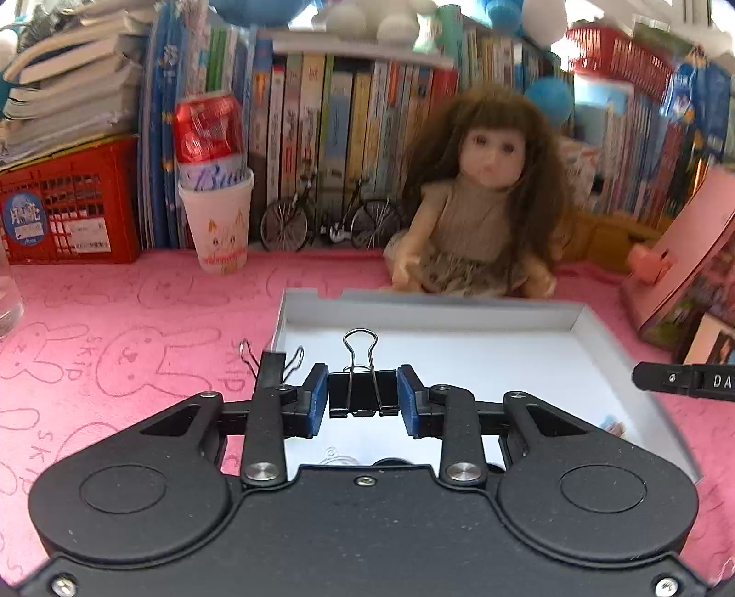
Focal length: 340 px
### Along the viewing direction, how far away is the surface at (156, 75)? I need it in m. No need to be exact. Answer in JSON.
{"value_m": 0.26}

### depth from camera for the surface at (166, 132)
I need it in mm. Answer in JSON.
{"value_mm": 298}

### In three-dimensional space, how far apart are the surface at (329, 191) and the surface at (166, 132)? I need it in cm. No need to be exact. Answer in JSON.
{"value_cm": 21}

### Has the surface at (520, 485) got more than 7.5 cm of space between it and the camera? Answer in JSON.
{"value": false}

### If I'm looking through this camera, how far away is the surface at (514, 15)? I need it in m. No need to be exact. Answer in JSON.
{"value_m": 0.31}

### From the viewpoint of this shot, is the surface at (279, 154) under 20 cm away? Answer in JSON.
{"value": false}

